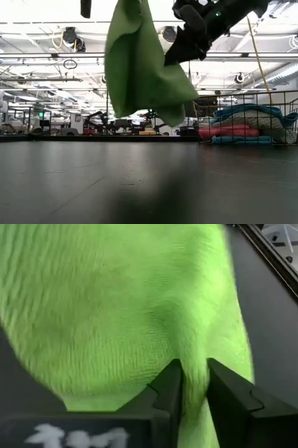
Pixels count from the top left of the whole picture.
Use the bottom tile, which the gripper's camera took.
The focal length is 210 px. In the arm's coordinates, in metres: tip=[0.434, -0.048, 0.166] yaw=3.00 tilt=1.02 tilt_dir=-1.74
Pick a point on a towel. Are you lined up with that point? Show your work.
Towel: at (195, 359)
Spot straight below the gripper: (192, 366)
Gap right in the image: about -0.001 m
Gap up in the image: about -0.007 m, ignoring height (the point only appears above the landing spot because of the viewpoint)
Image right, in the arm's axes = (cos(yaw), sin(yaw)) = (cos(3.00), sin(3.00)) = (-0.990, 0.141)
Image up, in the arm's axes = (-sin(yaw), cos(yaw)) = (-0.141, -0.990)
Move = gap right * image right + gap up * image up = -0.001 * (-0.990, 0.141) + (-0.007) * (-0.141, -0.990) = (0.002, 0.007) m
New position = tip + move = (0.434, -0.048) + (0.002, 0.007) = (0.436, -0.041) m
Length of the move = sqrt(0.002^2 + 0.007^2) = 0.007 m
Lined up (within 0.02 m)? 0.007 < 0.02, so yes
